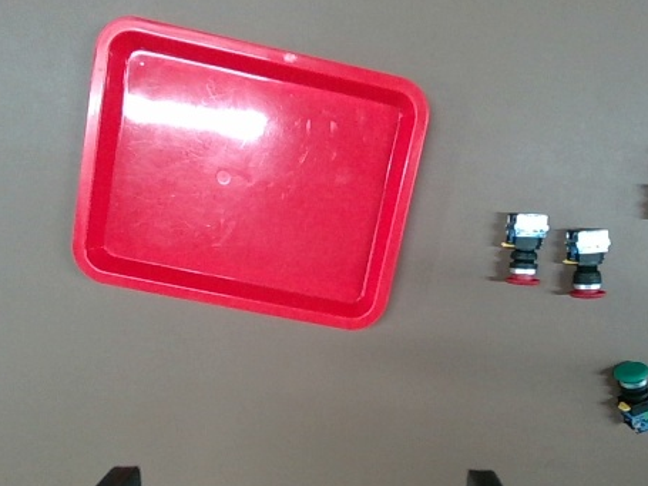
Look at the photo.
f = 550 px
How wide is the red tray seen at [252, 173] from the gripper's point of view? In centimeters, please. Return JSON.
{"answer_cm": 33.5}

What depth would a depth sensor at the camera report for the red tray seen at [252, 173]? In centimeters, please. Return JSON.
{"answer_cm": 58.8}

